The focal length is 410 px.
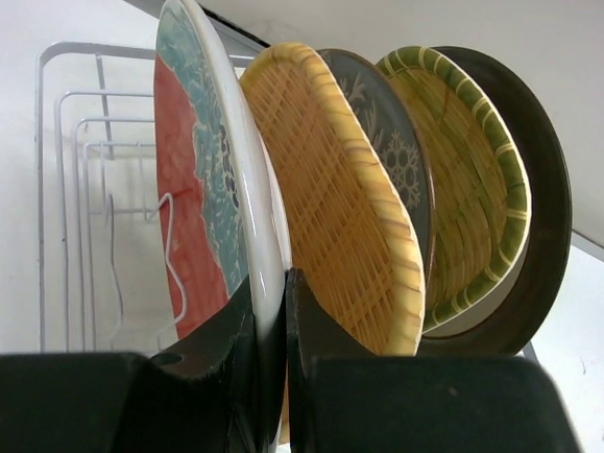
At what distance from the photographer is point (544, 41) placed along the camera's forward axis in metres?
0.38

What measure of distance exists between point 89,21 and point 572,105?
19.39 inches

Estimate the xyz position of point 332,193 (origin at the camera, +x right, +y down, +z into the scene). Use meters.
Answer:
(0.014, -0.015, 0.190)

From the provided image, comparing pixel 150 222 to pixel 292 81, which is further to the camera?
pixel 150 222

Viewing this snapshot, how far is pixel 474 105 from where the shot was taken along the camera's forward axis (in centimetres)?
21.4

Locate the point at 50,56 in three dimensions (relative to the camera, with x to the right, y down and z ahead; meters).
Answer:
(-0.155, -0.105, 0.247)

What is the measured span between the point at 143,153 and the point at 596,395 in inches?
21.21

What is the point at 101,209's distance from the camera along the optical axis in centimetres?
33.5

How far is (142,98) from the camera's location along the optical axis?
14.99 inches

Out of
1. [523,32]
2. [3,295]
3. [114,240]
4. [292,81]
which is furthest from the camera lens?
[523,32]

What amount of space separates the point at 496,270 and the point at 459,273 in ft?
0.09

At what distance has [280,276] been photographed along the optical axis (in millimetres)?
117

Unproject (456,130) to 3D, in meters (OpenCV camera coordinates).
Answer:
(0.086, -0.053, 0.230)

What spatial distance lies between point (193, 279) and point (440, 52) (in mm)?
198

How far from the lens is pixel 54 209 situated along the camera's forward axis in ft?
1.06

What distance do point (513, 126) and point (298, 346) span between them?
0.19 m

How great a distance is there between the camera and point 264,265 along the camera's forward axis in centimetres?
11.3

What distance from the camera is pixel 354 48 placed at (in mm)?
449

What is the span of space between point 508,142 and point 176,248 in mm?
197

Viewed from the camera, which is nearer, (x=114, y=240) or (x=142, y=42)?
(x=114, y=240)

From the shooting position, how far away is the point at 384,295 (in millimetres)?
161

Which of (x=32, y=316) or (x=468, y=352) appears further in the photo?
(x=32, y=316)

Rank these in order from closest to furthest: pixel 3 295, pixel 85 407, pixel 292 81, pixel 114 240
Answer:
pixel 85 407 → pixel 292 81 → pixel 3 295 → pixel 114 240
